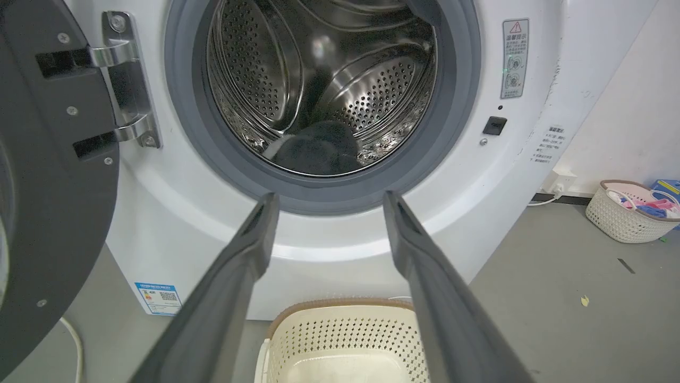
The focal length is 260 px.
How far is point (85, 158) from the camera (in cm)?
23.8
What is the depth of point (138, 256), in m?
0.400
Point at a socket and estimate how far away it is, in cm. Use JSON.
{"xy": [560, 177], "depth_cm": 96.9}
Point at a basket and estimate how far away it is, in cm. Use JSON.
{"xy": [338, 341], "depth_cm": 49.9}
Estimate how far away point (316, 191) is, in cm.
40.4
